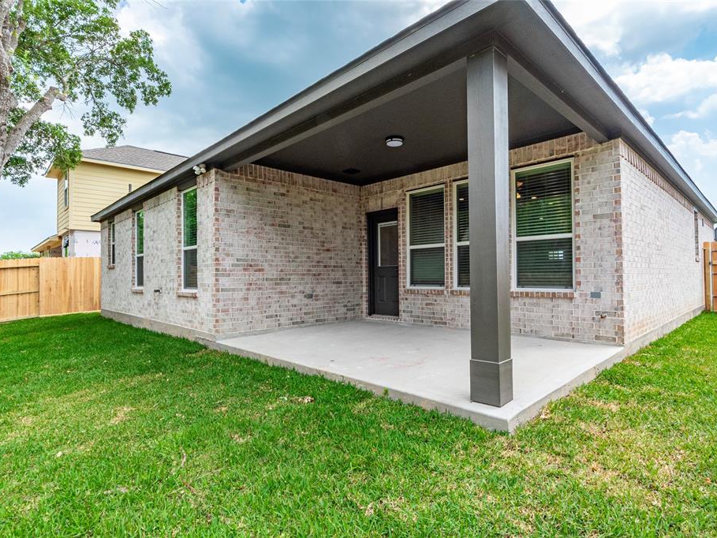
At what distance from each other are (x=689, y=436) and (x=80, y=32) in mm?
12314

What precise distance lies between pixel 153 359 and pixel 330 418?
10.5 ft

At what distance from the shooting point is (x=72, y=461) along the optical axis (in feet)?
7.61

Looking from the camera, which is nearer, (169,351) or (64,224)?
(169,351)

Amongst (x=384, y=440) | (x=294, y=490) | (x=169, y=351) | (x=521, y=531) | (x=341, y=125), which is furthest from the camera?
(x=169, y=351)

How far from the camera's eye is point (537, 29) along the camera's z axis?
256 centimetres

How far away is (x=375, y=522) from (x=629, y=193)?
4.81m

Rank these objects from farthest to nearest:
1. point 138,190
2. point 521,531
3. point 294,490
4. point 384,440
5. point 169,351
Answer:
1. point 138,190
2. point 169,351
3. point 384,440
4. point 294,490
5. point 521,531

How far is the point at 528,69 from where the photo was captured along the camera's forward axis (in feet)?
9.65

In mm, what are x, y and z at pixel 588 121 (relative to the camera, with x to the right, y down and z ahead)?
(2386, -1536, 3921)

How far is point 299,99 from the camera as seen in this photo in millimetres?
3908

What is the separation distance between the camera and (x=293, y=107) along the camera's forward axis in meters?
3.99

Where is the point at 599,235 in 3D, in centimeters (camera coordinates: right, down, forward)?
(285, -40, 447)

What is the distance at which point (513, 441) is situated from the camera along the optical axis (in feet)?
7.53

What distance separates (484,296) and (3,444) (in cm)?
337

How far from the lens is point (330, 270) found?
22.8 feet

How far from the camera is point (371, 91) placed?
3.41 m

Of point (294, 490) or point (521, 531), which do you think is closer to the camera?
point (521, 531)

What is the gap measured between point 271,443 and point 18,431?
6.35ft

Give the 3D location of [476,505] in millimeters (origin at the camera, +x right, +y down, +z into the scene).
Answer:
(540, 1076, 1732)

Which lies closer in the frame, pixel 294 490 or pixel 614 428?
pixel 294 490

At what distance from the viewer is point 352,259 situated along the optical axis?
24.1ft

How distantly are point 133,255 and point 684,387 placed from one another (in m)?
9.39
